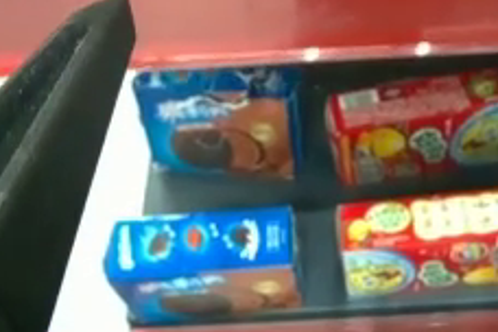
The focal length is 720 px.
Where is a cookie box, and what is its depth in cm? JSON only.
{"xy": [202, 267], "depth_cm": 55.3}
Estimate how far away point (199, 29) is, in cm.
25.9
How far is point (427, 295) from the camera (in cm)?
59.1
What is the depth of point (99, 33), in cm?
11.2
